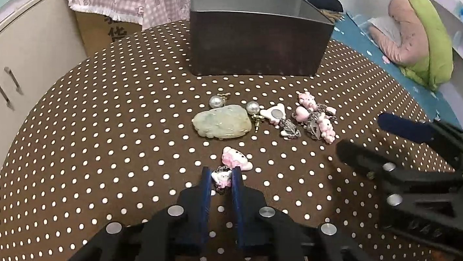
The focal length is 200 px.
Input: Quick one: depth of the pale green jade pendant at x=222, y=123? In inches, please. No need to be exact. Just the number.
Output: 6
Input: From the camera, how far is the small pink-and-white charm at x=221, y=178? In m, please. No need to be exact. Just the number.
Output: 0.12
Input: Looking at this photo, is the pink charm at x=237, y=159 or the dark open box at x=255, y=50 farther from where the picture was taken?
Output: dark open box
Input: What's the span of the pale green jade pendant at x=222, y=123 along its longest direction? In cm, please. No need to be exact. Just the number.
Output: 4
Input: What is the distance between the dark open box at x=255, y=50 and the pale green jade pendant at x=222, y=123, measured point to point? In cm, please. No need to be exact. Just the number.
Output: 8
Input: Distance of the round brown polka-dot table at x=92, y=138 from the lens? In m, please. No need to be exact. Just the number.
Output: 0.14
